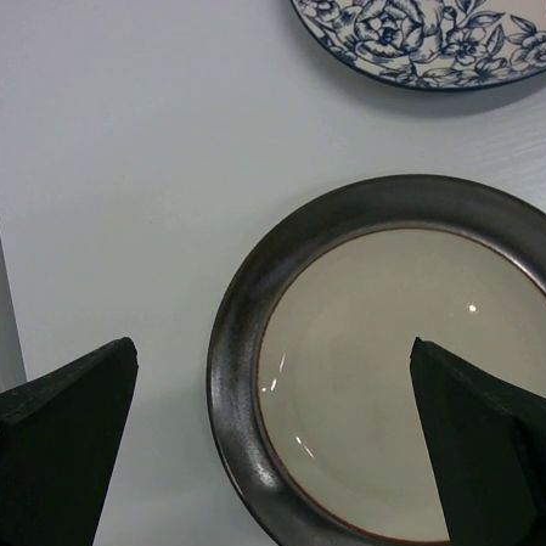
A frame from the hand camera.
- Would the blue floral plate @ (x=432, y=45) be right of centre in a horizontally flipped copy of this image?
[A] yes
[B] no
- B
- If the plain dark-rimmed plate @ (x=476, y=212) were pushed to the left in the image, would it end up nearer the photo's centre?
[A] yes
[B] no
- A
